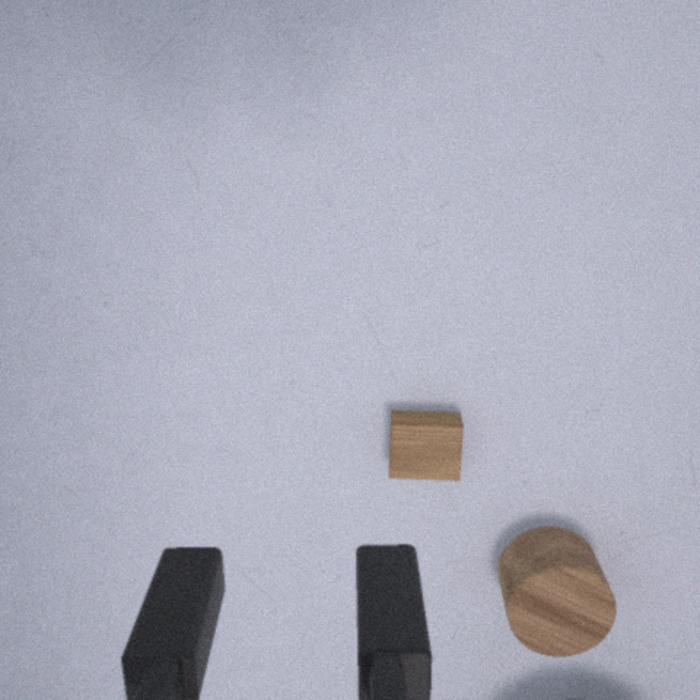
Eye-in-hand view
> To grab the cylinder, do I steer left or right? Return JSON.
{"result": "right"}
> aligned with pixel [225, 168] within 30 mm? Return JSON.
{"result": false}
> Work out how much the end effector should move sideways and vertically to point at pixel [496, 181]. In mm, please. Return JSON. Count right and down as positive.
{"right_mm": 67, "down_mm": -36}
